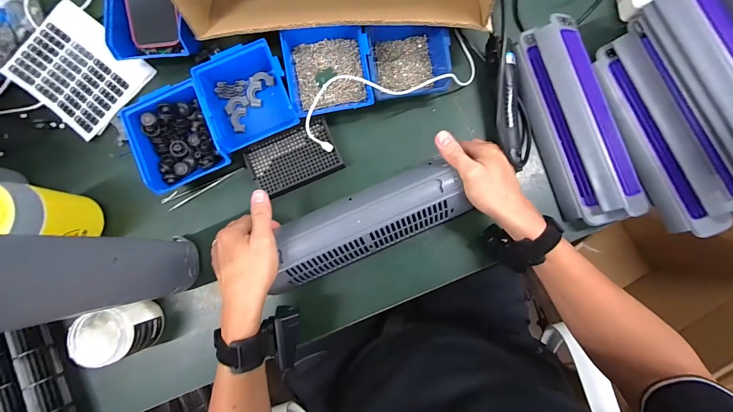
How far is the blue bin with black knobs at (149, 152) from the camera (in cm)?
48.1
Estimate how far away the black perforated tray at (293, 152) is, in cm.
49.6
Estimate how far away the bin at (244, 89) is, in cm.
48.3
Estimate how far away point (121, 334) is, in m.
0.417
